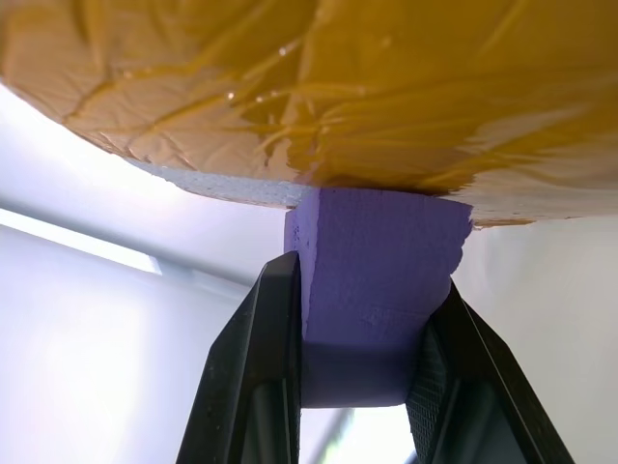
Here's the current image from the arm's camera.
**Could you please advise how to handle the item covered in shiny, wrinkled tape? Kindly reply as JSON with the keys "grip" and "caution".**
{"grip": "Hold it firmly but gently by the part made for gripping", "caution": "Avoid scraping or peeling the wrinkled tape"}

**I want to know how far the purple block handle near column 377, row 291 is from the camera. [inches] Tell me briefly.**
Approximately 2.6 inches.

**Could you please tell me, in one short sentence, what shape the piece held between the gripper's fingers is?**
It is a roughly rectangular block.

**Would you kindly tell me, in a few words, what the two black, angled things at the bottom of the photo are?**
The gripper's fingers.

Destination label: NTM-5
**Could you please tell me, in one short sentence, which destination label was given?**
The destination label given is NTM-5.

